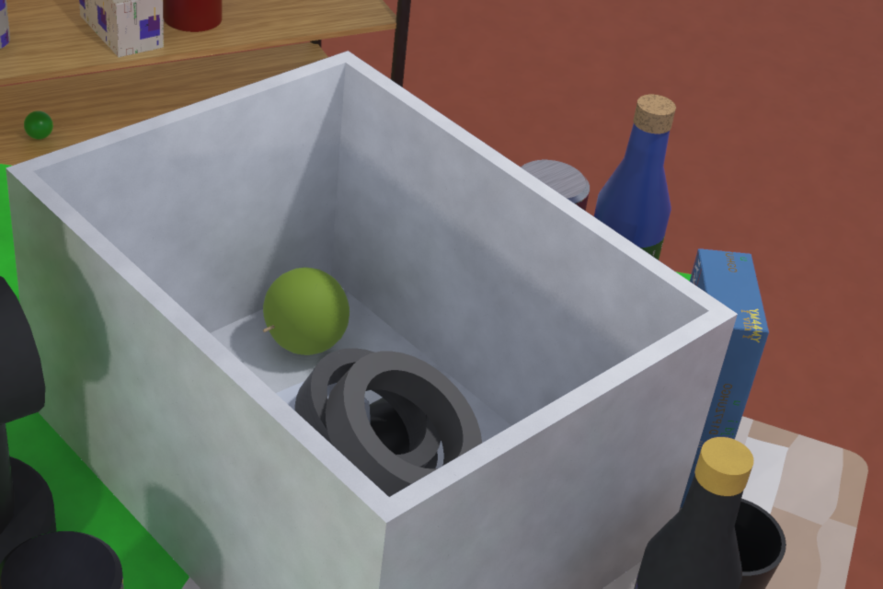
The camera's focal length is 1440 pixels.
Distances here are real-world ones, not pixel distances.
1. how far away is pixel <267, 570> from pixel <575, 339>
Looks like 29.0 cm.
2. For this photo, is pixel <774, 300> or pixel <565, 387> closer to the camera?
Pixel <565, 387> is the nearer one.
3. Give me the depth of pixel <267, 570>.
Pixel <267, 570> sits about 90.0 cm away.
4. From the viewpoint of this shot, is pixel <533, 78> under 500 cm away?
yes
